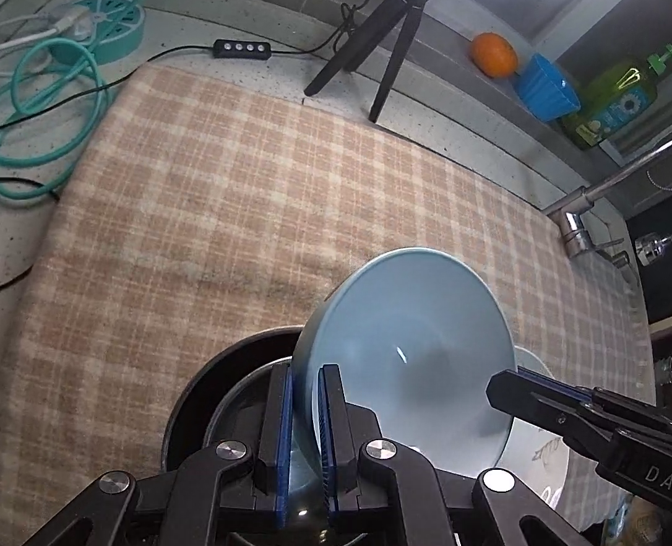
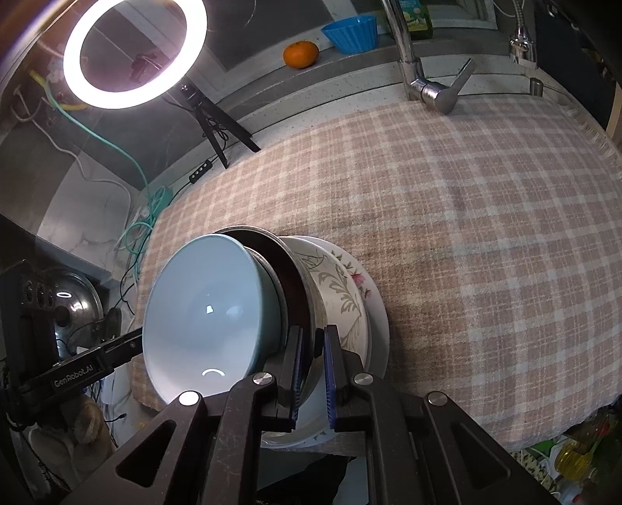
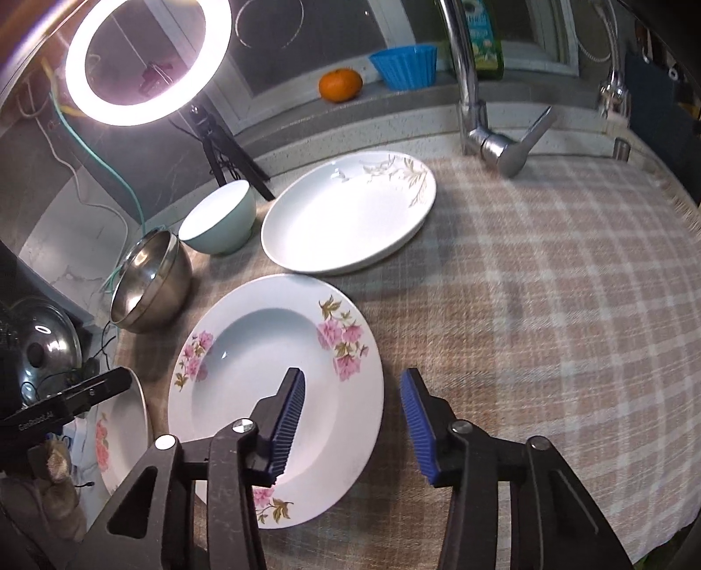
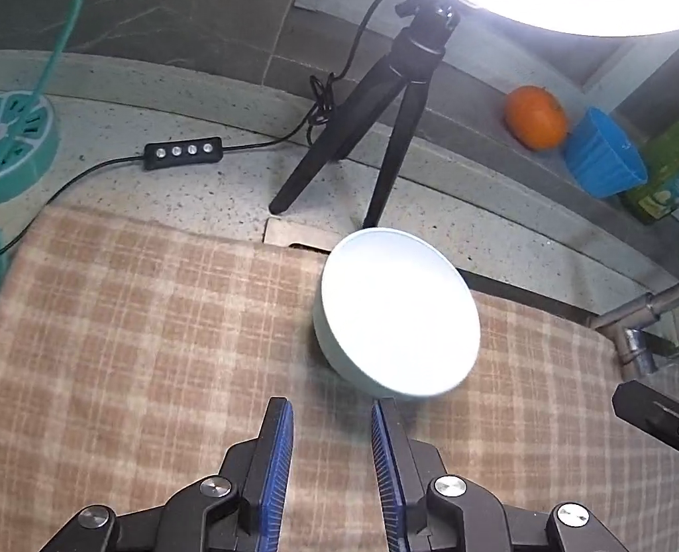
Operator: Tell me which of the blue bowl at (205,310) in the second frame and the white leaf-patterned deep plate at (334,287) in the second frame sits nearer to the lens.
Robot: The blue bowl
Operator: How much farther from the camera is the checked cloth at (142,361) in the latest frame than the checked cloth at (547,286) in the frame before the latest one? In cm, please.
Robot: 5.0 cm
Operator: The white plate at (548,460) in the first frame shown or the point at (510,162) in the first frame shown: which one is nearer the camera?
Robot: The white plate at (548,460) in the first frame shown
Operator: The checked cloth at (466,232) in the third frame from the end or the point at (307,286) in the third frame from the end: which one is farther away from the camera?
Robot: The checked cloth at (466,232) in the third frame from the end
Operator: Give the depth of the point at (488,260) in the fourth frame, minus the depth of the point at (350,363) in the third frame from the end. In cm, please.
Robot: 32.9 cm
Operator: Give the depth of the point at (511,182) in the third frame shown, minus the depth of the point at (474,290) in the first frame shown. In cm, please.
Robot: 6.6 cm
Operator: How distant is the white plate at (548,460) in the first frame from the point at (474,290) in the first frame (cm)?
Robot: 25.5 cm
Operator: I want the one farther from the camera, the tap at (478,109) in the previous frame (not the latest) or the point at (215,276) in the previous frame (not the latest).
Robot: The point at (215,276) in the previous frame (not the latest)
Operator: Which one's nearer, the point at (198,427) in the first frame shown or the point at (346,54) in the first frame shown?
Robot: The point at (198,427) in the first frame shown
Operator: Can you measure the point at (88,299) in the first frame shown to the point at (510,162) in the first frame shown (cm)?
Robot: 61.8 cm
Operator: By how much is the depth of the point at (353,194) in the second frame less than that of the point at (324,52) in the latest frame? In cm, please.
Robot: 8.1 cm
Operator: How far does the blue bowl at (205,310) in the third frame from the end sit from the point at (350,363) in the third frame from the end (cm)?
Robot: 10.4 cm
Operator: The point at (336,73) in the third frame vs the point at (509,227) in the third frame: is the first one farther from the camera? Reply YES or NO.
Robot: YES
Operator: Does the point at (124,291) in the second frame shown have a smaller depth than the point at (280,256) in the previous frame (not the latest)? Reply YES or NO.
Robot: NO
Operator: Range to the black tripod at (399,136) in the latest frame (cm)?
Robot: 27.4 cm
